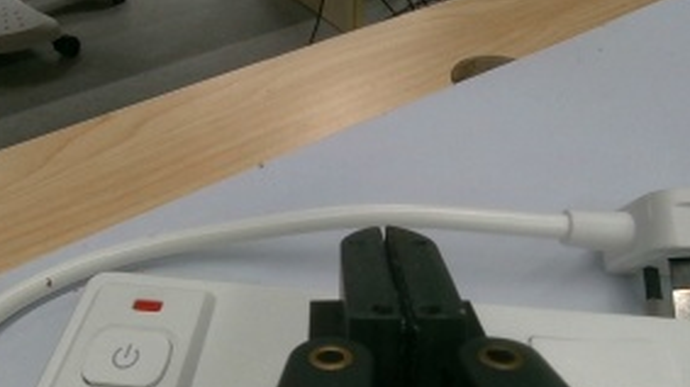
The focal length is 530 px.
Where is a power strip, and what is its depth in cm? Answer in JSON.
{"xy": [169, 359], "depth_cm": 11.4}
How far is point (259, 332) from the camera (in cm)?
12.1
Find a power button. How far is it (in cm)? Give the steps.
Location: (130, 351)
Endpoints: (87, 354), (167, 362)
Size in the image = √((167 - 87)² + (362 - 354)²) = 80 px
True size ≈ 1.8 cm
Depth = focal length × true size / size in the image = 530 × 1.8 / 80 = 11.9 cm
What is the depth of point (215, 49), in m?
1.515
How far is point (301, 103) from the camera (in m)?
0.261
